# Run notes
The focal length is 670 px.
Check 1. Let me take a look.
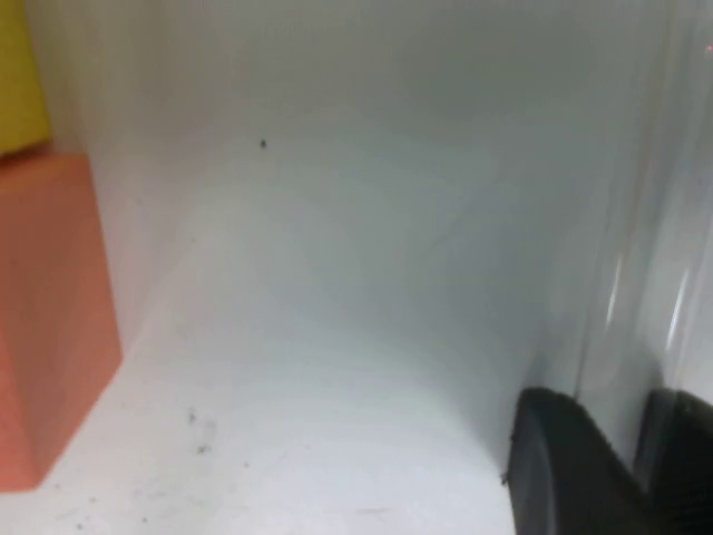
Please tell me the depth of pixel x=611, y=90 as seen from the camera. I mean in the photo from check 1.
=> 10.3 cm.
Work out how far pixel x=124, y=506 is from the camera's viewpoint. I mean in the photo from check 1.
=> 12.8 cm.
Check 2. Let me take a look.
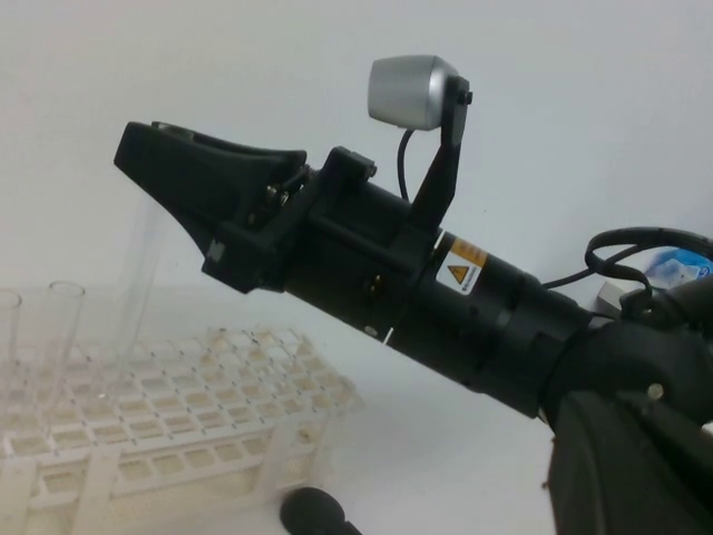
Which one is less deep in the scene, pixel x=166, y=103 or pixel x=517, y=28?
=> Pixel x=166, y=103.
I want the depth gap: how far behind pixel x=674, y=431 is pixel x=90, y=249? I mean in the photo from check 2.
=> 41.4 cm.
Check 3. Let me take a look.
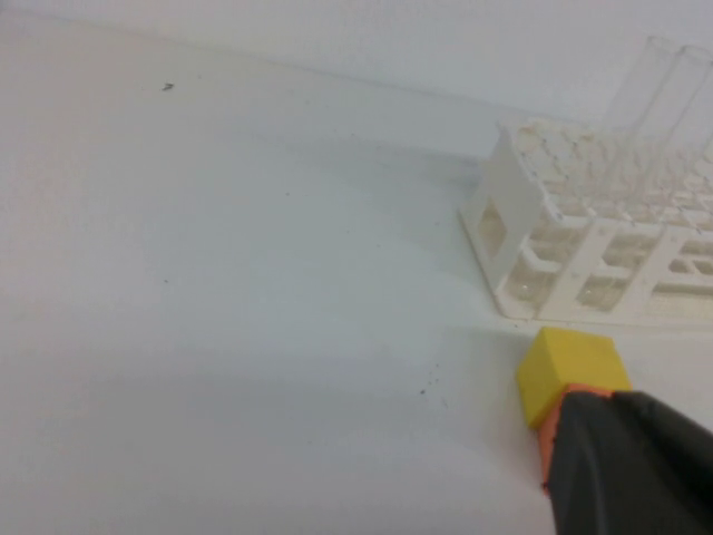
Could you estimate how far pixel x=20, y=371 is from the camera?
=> 27.0 cm.
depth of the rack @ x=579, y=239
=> 32.7 cm.
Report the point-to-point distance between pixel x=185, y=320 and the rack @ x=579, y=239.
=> 19.1 cm.
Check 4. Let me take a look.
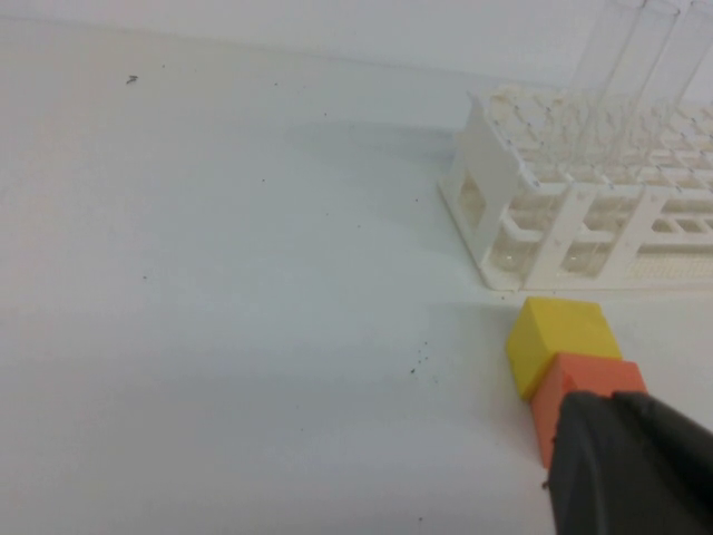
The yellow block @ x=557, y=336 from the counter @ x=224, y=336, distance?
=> 14.4 cm.
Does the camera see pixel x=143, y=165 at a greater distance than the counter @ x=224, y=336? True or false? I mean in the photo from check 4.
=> True.
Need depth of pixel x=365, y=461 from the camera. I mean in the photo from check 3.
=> 26.6 cm.
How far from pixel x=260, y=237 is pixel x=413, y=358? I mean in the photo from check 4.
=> 11.2 cm.
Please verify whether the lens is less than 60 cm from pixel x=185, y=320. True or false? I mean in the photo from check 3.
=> True.
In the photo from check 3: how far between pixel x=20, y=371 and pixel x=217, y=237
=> 12.6 cm.
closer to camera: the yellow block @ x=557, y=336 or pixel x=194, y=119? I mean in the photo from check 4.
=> The yellow block @ x=557, y=336.
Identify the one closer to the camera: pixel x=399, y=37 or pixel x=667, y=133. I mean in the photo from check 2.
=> Pixel x=399, y=37.
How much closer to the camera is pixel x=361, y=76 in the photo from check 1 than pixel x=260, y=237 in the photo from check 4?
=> 26.0 cm.
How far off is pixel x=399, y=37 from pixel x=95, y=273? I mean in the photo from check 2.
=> 30.4 cm.
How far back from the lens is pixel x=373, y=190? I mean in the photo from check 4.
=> 41.9 cm.
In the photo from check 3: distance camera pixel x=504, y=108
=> 58.5 cm.
